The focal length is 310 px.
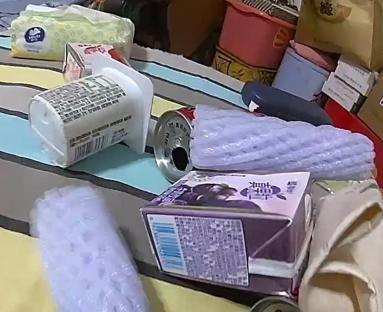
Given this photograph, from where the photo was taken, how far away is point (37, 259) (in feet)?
0.402

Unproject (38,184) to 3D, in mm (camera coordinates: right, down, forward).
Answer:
(-87, 14, 160)

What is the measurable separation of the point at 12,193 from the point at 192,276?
0.108 meters

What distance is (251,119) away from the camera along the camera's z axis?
0.542ft

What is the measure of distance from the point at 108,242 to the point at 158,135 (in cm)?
11.2

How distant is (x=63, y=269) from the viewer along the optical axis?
0.100 m

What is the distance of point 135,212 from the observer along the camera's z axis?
0.556ft

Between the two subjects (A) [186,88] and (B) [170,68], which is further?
(B) [170,68]

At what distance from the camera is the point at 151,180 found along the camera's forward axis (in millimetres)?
199

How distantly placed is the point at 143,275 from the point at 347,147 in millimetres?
134

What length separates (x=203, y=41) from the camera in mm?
1112

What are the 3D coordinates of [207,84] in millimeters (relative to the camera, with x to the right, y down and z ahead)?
(24, -92, 389)

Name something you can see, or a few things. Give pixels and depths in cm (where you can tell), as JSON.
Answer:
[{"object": "purple carton", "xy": [228, 226], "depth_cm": 12.1}, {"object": "tissue pack", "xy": [69, 32], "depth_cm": 29.7}, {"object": "white foam net sleeve", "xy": [98, 301]}, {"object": "white labelled pack", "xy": [88, 117], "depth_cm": 16.5}]

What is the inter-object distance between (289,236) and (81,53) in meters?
0.240

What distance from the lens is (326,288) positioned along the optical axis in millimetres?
87

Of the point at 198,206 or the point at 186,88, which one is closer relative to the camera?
the point at 198,206

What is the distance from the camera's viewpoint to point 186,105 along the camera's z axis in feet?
1.034

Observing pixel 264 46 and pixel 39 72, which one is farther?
pixel 264 46
